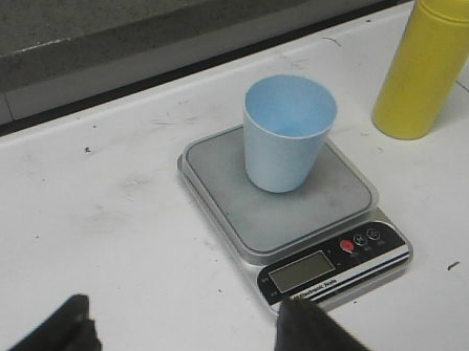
If a detector's box slid from the bottle at x=449, y=15 onto the cup at x=291, y=109 by mistake, did it slide right or left?
Answer:
Left
After a left-right flip of the image, is the bottle at x=449, y=15 to the left or right of the cup at x=291, y=109?
Answer:
Left
